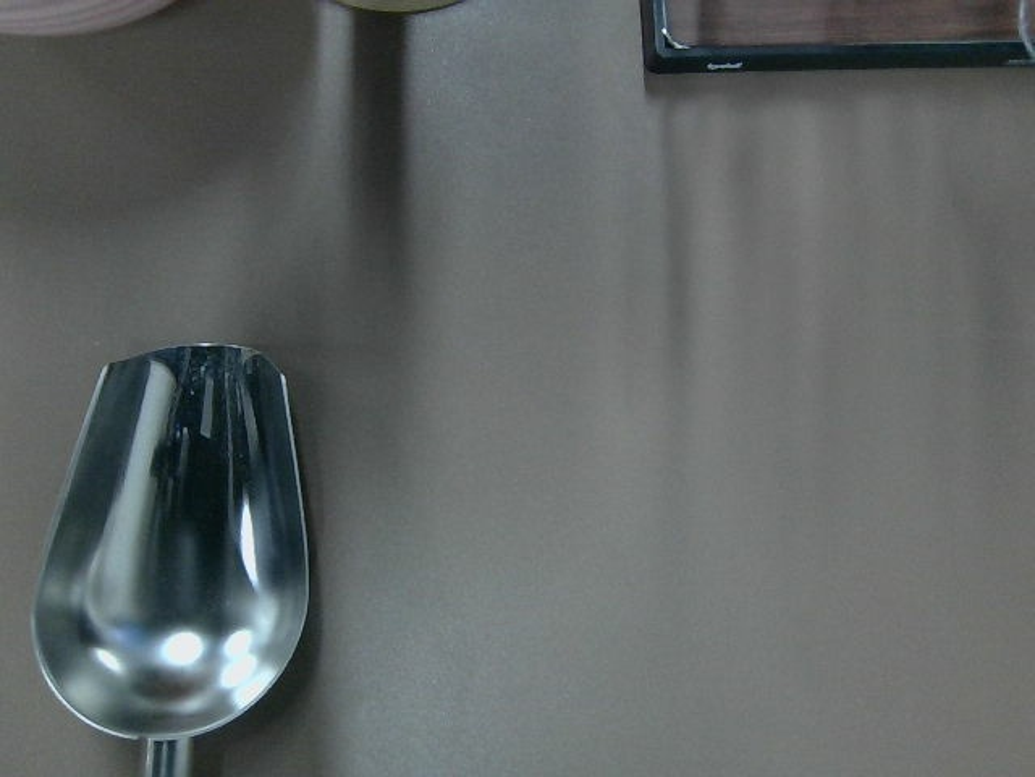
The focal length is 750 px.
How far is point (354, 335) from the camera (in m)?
0.320
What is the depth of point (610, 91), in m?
0.333
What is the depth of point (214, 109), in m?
0.316
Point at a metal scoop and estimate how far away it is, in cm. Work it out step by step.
Location: (173, 590)
Edge pixels: (138, 738), (232, 347)
Size in the image = sqrt((232 - 138)^2 + (738 - 347)^2) = 402 px
Actual size: about 14.7 cm
Distance = focal length * actual size / size in the image = 750 * 14.7 / 402 = 27.4 cm
